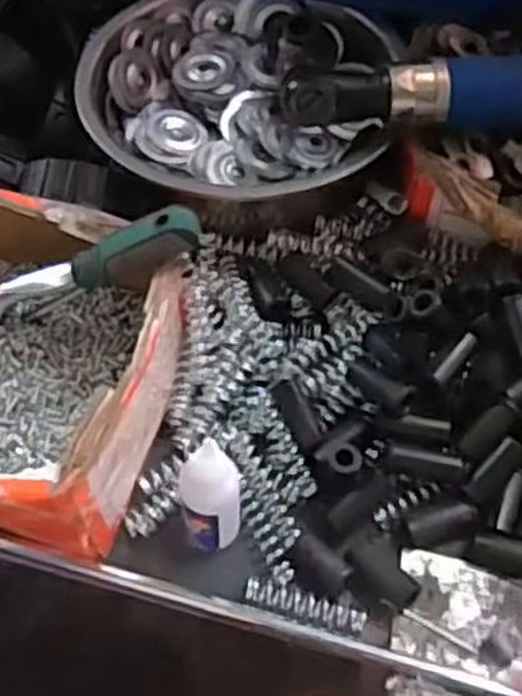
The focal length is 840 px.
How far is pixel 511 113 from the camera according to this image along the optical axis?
1.390ft

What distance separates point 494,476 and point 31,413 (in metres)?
0.22

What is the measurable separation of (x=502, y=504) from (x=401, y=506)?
0.04m

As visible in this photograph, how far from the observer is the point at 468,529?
390 mm

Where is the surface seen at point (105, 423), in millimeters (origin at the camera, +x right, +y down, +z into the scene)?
(-63, 30, 343)

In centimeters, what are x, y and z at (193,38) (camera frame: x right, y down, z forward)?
(-4.2, -19.6, 52.0)

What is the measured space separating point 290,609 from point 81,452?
4.68 inches

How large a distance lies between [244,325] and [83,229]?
0.311ft

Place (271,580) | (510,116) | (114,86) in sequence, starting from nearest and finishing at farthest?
(271,580)
(510,116)
(114,86)

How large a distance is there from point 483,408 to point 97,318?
7.81 inches

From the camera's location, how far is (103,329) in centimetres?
44.0

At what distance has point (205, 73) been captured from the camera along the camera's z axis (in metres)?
0.50

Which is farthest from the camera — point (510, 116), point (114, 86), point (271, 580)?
point (114, 86)

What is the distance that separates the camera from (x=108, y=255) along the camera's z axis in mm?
389

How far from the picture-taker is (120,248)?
0.39 meters

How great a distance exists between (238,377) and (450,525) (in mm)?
120

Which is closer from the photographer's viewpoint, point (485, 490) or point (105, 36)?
point (485, 490)

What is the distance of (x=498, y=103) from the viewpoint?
0.42m

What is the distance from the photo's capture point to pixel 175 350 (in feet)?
1.38

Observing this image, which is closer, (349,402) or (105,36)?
(349,402)

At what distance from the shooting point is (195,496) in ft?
1.17

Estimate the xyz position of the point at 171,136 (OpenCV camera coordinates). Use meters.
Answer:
(-0.052, -0.123, 0.479)

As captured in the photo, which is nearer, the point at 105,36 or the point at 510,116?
the point at 510,116
